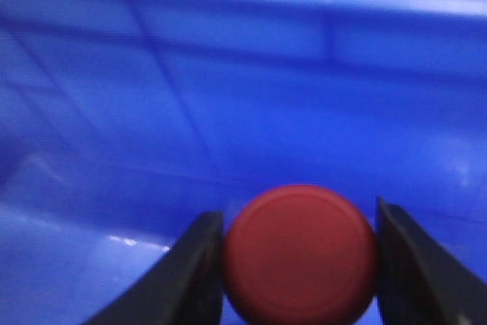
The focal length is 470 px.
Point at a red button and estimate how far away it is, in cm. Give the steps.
Pixel: (300, 259)
Endpoints: (223, 265), (376, 265)
Apparent size = 376 - 223 = 153 px
Actual size ~ 3.4 cm
Depth = focal length * actual size / apparent size = 470 * 3.4 / 153 = 10.4 cm
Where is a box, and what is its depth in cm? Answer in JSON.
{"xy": [294, 77], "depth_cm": 16.7}
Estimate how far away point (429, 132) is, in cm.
17.7
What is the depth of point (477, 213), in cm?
22.8
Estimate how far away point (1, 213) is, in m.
0.274
